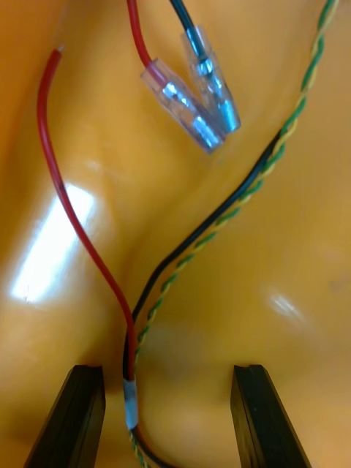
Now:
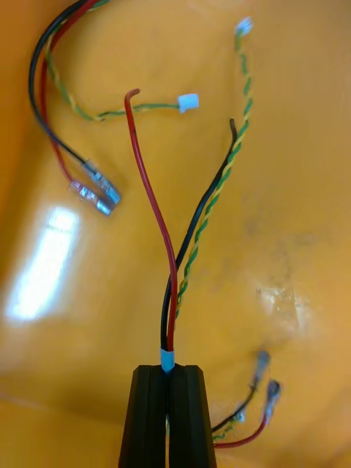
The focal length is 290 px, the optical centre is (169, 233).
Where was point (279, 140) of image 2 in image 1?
out of view
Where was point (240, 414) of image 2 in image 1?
out of view
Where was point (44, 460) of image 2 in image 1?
out of view
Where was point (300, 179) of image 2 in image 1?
out of view
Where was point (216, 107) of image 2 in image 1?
out of view
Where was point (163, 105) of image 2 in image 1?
out of view
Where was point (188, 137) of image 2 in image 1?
out of view
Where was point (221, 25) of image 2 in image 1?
out of view
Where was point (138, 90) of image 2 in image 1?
out of view
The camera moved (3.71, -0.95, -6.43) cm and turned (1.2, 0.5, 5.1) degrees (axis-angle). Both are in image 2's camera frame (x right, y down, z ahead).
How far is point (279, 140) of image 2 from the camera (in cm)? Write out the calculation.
In image 1: out of view, so can't triangulate
Depth ~ 12.7 cm
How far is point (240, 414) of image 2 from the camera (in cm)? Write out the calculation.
In image 1: out of view, so can't triangulate
Depth ~ 19.3 cm
